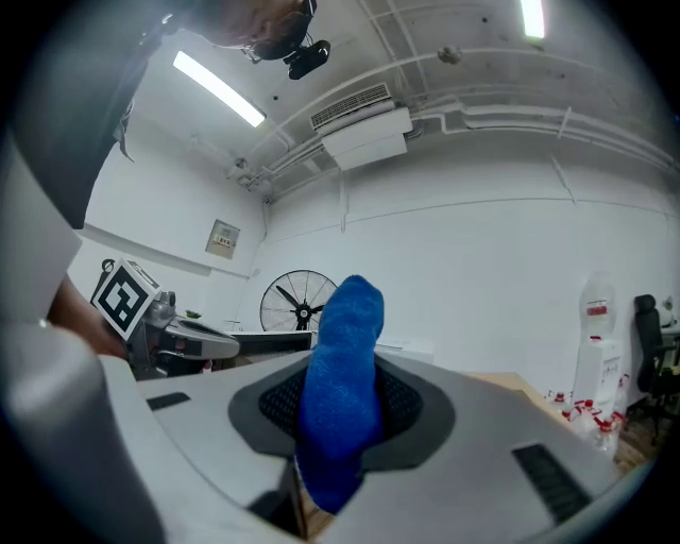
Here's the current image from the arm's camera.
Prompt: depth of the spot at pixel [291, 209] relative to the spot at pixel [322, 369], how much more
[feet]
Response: by 8.3 ft

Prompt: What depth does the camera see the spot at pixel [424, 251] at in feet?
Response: About 4.4 ft from the camera.

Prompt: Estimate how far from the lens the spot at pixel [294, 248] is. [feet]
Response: Its depth is about 7.4 ft.

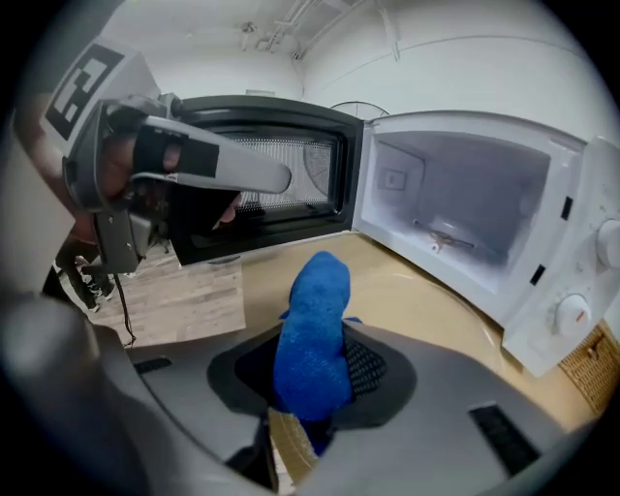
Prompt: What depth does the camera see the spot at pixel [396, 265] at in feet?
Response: About 0.8 ft from the camera.

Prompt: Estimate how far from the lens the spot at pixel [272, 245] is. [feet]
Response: Its depth is about 0.8 ft.

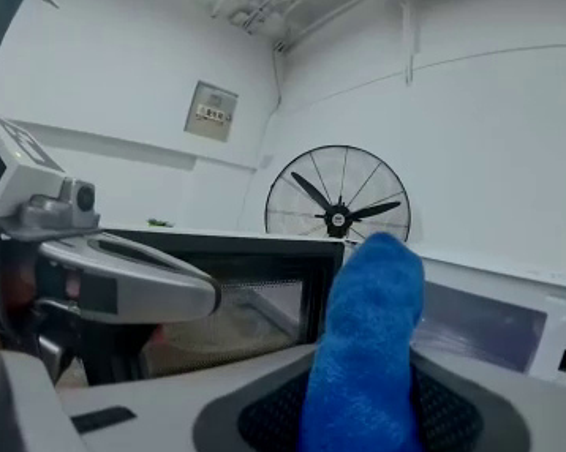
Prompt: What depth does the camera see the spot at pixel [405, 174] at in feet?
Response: About 4.1 ft from the camera.

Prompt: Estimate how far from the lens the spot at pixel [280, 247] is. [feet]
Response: Its depth is about 1.0 ft.

